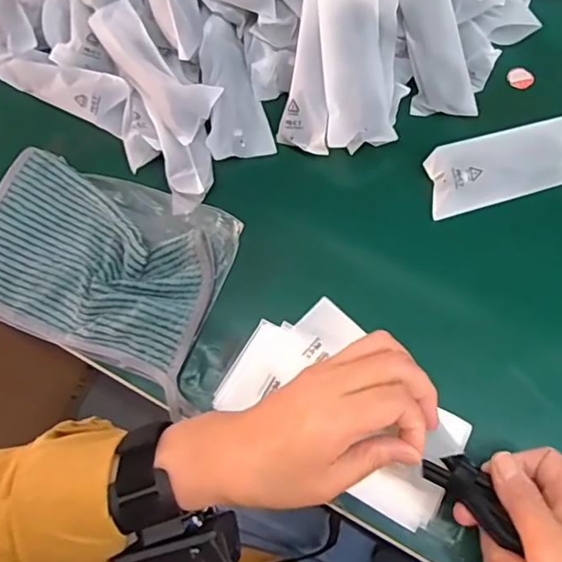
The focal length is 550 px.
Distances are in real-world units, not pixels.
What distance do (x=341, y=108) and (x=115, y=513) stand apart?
0.327 metres

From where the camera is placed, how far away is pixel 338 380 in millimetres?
310

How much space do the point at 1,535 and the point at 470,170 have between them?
0.393 metres

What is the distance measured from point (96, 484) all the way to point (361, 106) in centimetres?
32.4

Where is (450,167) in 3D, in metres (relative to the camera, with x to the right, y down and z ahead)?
(0.143, -0.095, 0.438)

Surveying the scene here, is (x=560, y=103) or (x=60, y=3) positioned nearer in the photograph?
(x=560, y=103)

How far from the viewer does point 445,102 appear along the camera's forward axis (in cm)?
47.3

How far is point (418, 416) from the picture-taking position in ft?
1.018

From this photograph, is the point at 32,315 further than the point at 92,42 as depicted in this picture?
No

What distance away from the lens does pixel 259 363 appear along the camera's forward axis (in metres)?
0.435

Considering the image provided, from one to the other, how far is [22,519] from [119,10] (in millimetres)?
412

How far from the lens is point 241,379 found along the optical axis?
0.434 metres

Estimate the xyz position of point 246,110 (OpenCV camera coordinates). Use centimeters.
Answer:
(-2.8, -15.6, 49.4)

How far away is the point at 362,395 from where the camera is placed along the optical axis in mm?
304

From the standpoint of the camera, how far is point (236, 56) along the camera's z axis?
514 mm

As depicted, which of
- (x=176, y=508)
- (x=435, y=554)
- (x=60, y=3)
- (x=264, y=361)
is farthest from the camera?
(x=60, y=3)

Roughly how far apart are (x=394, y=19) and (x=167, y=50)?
0.721ft

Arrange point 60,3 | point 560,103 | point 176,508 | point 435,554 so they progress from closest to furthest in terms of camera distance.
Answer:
point 176,508, point 435,554, point 560,103, point 60,3

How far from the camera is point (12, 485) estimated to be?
33.6 cm

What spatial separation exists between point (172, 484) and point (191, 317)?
0.490 feet

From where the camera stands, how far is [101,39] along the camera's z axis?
0.524m

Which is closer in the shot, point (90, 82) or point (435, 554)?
point (435, 554)

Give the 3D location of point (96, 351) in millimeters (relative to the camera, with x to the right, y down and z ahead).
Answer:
(-137, 51, 450)
